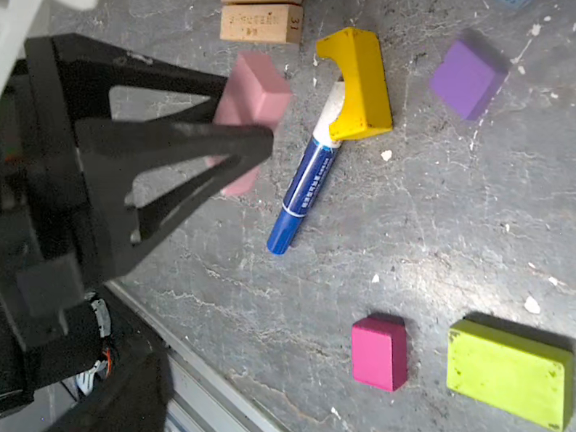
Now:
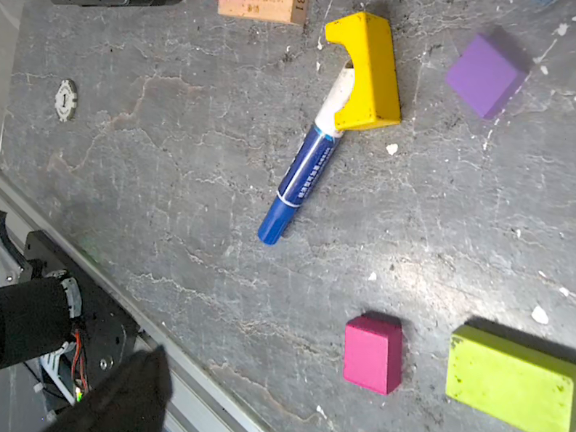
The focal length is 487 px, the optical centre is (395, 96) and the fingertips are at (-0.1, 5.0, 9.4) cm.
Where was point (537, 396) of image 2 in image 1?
[531, 383]
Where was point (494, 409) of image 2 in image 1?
[493, 399]
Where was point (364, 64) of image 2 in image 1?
[354, 76]
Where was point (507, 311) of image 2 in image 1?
[502, 303]
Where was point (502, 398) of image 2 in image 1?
[499, 388]
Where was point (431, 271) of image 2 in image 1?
[429, 270]
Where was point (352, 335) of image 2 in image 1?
[359, 336]
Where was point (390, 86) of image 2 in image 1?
[380, 96]
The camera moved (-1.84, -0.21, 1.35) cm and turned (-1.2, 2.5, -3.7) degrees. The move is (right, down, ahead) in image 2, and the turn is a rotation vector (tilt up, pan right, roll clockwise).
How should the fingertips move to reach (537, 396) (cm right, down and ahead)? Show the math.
In image 1: (531, 383)
Lens distortion: small
Corrected for the turn = (531, 383) rotated by (1.2, -2.5, 3.7) degrees = (489, 374)
Shift in x = 489 - 537 = -48 px
Pixels from centre = 489 - 395 = 94 px
Depth = (focal length × move right - pixels from centre × move ahead) / shift = (487 × (-1.84) - 94 × 1.35) / (-48) = (-896.08 - 126.9) / (-48) = -1022.98 / (-48) = 21.3 cm
Right of the camera ≈ 6.2 cm
Down from the camera ≈ 12.4 cm
Offset = (right, down, depth) - fingertips = (6.2, 12.4, 21.3) - (-0.1, 5.0, 9.4) = (6.3, 7.4, 11.9) cm
Between the fingers? no
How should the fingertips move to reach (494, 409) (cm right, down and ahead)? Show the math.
In image 1: (493, 399)
Lens distortion: small
Corrected for the turn = (493, 399) rotated by (1.2, -2.5, 3.7) degrees = (451, 388)
Shift in x = 451 - 494 = -43 px
Pixels from centre = 451 - 395 = 56 px
Depth = (focal length × move right - pixels from centre × move ahead) / shift = (487 × (-1.84) - 56 × 1.35) / (-43) = (-896.08 - 75.6) / (-43) = -971.68 / (-43) = 22.6 cm
Right of the camera ≈ 4.6 cm
Down from the camera ≈ 13.6 cm
Offset = (right, down, depth) - fingertips = (4.6, 13.6, 22.6) - (-0.1, 5.0, 9.4) = (4.7, 8.6, 13.2) cm
Between the fingers? no
